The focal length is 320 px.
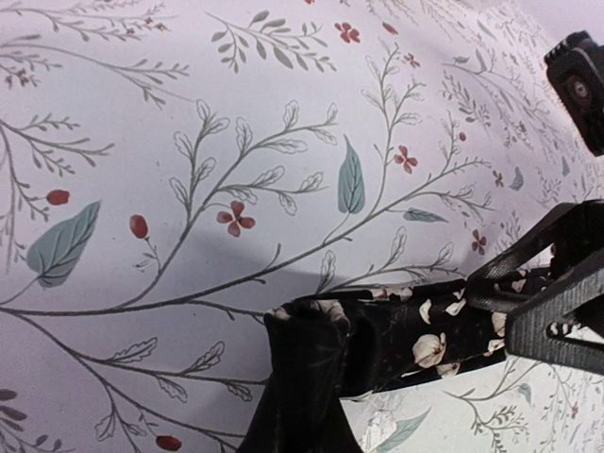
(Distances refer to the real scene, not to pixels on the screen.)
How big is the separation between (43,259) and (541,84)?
453 mm

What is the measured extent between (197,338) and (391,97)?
14.3cm

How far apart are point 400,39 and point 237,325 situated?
0.19 metres

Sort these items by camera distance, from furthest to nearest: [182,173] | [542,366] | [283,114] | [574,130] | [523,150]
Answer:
[574,130] → [523,150] → [542,366] → [283,114] → [182,173]

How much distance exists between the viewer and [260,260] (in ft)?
0.36

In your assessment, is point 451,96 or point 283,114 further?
point 451,96

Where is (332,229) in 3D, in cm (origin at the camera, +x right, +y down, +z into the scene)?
(1.3, 0.3, 12.3)

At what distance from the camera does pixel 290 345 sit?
0.06m

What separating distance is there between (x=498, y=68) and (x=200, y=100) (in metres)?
0.27

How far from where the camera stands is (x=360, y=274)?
12.3cm

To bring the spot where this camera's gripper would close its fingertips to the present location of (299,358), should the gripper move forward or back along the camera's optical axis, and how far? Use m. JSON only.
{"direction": "back", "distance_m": 0.032}

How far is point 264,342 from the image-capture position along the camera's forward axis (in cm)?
10.2

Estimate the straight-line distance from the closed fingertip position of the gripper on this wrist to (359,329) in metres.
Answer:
0.03

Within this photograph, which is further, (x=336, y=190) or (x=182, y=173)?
(x=336, y=190)

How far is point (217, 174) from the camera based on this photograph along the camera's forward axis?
11.0cm

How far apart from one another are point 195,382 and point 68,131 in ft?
0.32

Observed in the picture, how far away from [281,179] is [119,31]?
3.83 inches

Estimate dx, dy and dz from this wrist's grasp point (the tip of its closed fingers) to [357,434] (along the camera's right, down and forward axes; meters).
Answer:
(0.022, 0.031, 0.012)

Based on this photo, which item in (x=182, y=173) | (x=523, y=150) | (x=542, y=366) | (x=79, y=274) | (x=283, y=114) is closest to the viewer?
(x=79, y=274)

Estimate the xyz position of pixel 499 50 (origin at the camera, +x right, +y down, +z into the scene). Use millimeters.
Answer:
(201, -172, 248)

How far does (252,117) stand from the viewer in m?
0.12

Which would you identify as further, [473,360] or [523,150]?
[523,150]

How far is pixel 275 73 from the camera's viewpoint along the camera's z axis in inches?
5.14

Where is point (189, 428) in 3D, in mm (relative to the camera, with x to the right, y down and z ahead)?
(-35, 67, 85)

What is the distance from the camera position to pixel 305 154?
126 mm

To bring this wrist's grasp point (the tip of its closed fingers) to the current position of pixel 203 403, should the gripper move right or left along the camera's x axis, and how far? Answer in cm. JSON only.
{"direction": "left", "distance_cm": 3.1}

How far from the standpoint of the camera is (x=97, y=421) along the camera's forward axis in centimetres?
7.4
